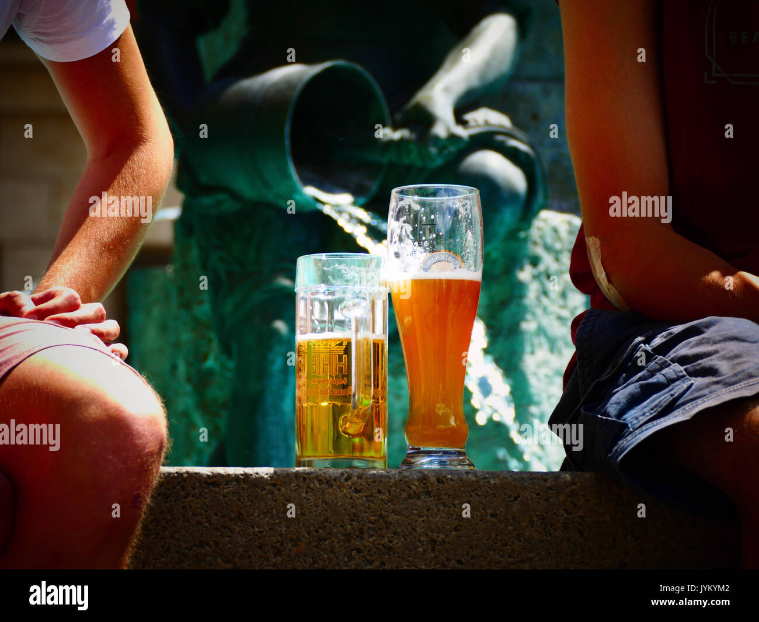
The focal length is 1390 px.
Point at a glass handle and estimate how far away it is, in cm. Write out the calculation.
Pixel: (358, 367)
Endpoints: (358, 435), (359, 298)
Size in pixels = sqrt((359 - 358)^2 + (435 - 298)^2) = 137 px
Real size: about 12.0 cm
Distance = focal length * real size / size in pixels = 1390 * 12.0 / 137 = 121.8 cm
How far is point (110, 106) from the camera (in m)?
1.289
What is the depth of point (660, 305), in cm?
122.2
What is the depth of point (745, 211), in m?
1.266
